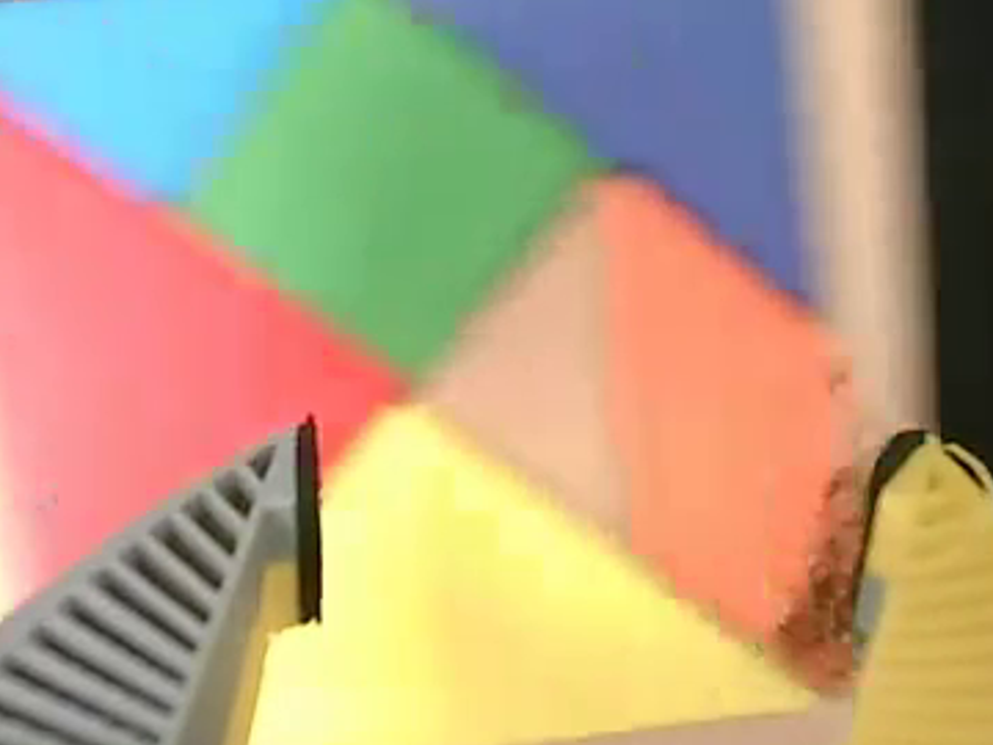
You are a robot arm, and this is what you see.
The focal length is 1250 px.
(1) For moving the small tan triangle located at (517, 379) to the yellow triangle located at (486, 622), state the direction in the image: up or down.
[a] up
[b] down
Solution: b
(2) If you use the red triangle located at (139, 357) as a reference, is the green square on the left or the right in the photo?
[a] right
[b] left
Solution: a
(3) To place the light blue triangle located at (139, 75) at the green square, which direction across the image would it travel, left or right?
[a] left
[b] right
Solution: b
(4) If someone slid the green square over to the yellow triangle located at (486, 622), would it travel up or down in the frame?
[a] down
[b] up
Solution: a
(5) Is the green square narrower than a width of 0.05 m?
[a] Yes
[b] No
Solution: a
(6) If the robot picked up the light blue triangle located at (139, 75), which horizontal direction would it need to carry it to reach the small tan triangle located at (517, 379)?
[a] right
[b] left
Solution: a
